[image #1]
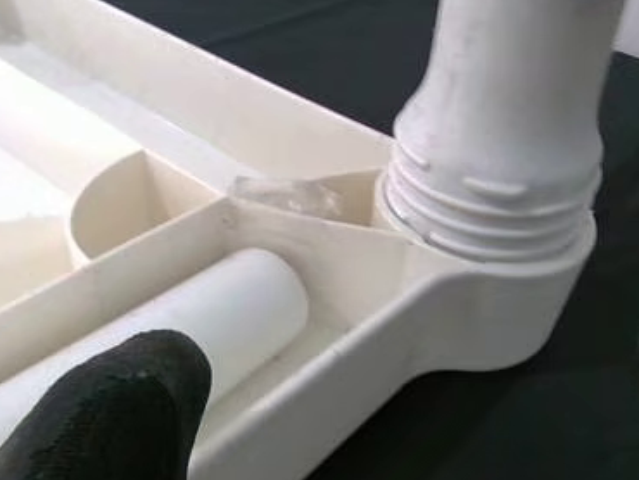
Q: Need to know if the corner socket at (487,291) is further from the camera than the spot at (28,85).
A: nope
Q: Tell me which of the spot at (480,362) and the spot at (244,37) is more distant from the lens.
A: The spot at (244,37) is the farther one.
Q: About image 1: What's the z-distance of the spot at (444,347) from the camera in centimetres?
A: Depth: 18.5 centimeters.
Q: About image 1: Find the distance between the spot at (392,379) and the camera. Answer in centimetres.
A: Maybe 17.4 centimeters.
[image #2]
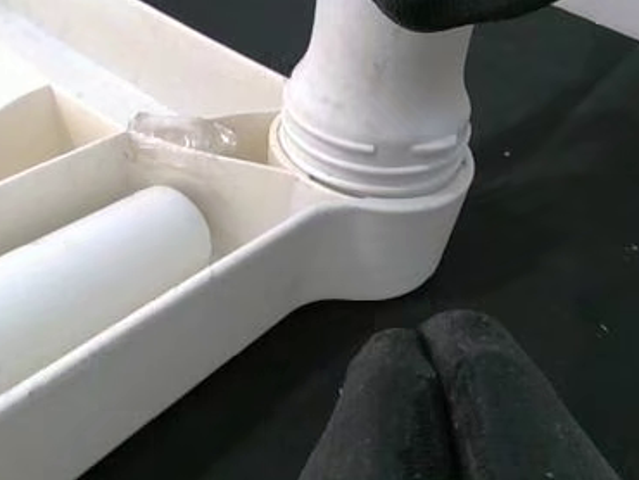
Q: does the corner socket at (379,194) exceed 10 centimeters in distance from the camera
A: yep
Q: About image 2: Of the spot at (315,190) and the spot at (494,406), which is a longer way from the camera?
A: The spot at (315,190), I'd say.
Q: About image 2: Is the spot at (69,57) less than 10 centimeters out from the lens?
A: nope
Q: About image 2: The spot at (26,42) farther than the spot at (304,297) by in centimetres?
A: Depth difference is 10.3 centimeters.
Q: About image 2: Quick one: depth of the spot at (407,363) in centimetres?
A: Roughly 8.0 centimeters from the viewpoint.
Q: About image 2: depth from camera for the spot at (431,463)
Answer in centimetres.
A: Looks like 6.3 centimeters.
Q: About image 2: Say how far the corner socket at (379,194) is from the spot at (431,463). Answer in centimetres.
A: 13.2 centimeters or so.
